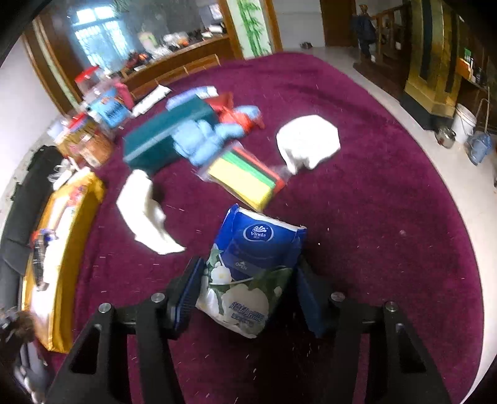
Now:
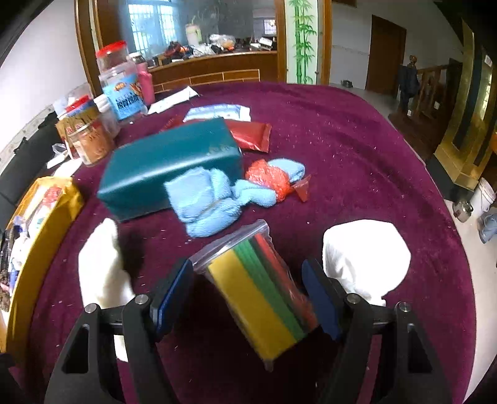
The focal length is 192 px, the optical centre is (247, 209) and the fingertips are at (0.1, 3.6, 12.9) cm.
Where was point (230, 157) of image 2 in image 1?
[207, 112]
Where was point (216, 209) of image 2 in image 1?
[207, 142]
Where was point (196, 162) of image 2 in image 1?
[187, 120]
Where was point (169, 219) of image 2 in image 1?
[177, 165]
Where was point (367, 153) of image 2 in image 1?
[309, 91]
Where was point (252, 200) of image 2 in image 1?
[228, 134]
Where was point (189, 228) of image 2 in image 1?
[191, 159]
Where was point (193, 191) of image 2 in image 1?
[190, 134]
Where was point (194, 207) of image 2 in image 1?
[193, 143]
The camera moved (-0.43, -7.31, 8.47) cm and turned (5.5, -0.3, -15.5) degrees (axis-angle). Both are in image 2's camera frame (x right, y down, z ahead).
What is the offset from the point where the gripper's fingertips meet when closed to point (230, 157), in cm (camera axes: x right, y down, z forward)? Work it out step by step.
Same point in image 1: (207, 112)
Lens distortion: too large to triangulate
Depth ≈ 16.0 cm
Right of the camera = (x − centre x) × depth / focal length = (230 − 247) × 16.0 / 192 = -1.4 cm
Down from the camera = (y − centre y) × depth / focal length = (157 − 209) × 16.0 / 192 = -4.3 cm
From the fingertips = (right, down, depth) − fingertips = (-1.4, -4.3, 16.0) − (0.1, 3.6, 12.9) = (-1.5, -7.9, 3.1) cm
Between the fingers? no
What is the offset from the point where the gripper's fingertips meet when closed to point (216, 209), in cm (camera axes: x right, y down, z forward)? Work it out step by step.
Same point in image 1: (207, 142)
Lens distortion: too large to triangulate
Depth ≈ 15.1 cm
Right of the camera = (x − centre x) × depth / focal length = (216 − 247) × 15.1 / 192 = -2.4 cm
Down from the camera = (y − centre y) × depth / focal length = (209 − 209) × 15.1 / 192 = 0.0 cm
From the fingertips = (right, down, depth) − fingertips = (-2.4, 0.0, 15.1) − (0.1, 3.6, 12.9) = (-2.5, -3.6, 2.2) cm
Between the fingers? no
